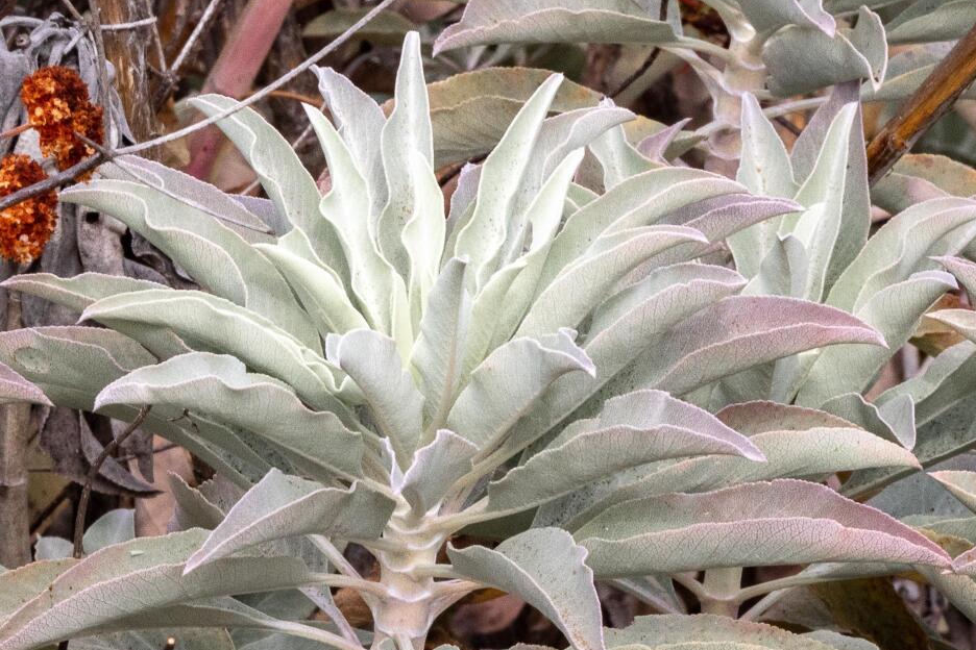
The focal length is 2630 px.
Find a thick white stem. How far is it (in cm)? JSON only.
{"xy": [731, 99], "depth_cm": 66.0}
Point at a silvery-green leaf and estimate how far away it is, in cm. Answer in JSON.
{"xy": [751, 532], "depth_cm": 50.6}
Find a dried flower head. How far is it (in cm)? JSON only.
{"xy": [63, 116], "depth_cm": 56.4}
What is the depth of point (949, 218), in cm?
56.5
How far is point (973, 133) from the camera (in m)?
0.922
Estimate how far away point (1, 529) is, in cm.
63.4
